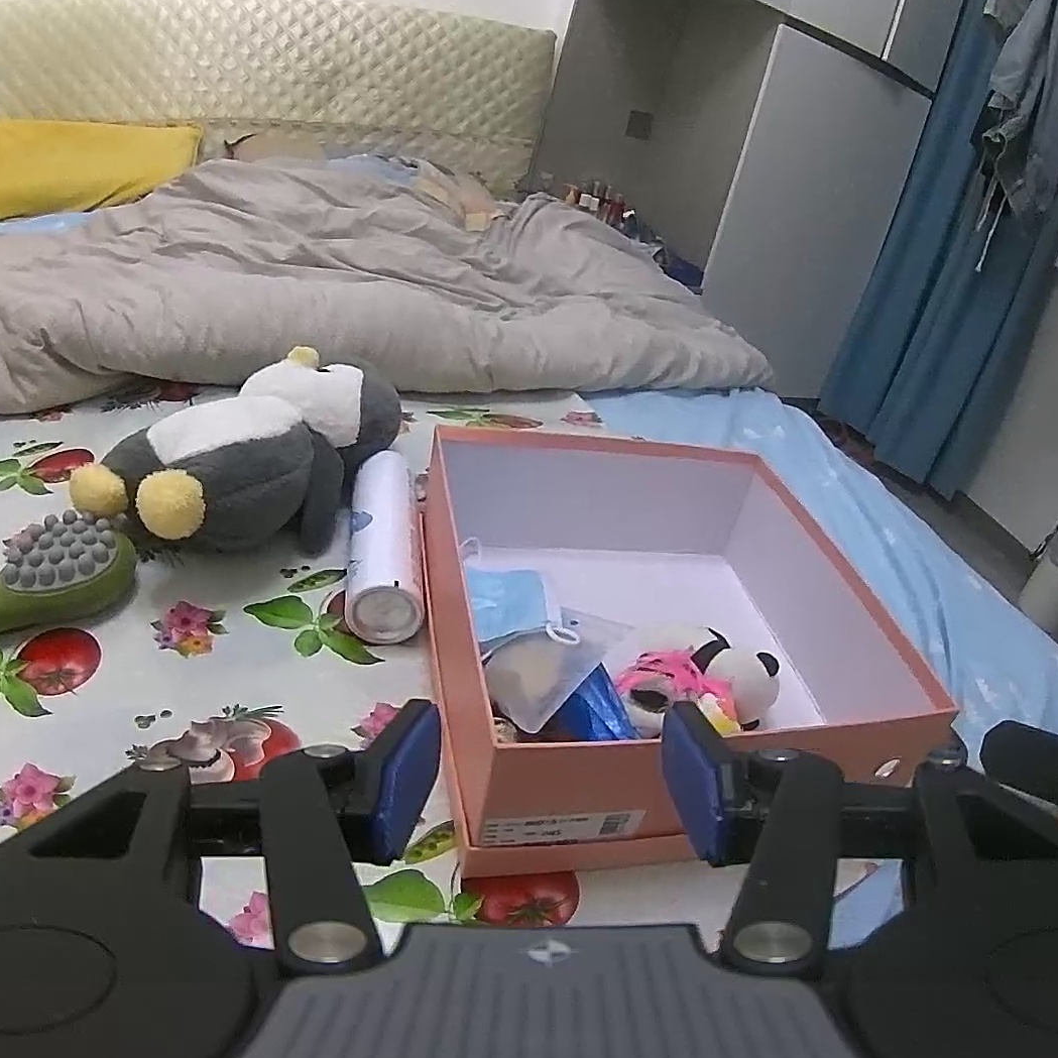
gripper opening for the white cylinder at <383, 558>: 2.1 in.
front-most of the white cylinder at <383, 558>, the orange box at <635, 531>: The white cylinder.
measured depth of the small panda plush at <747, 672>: 20.5 in.
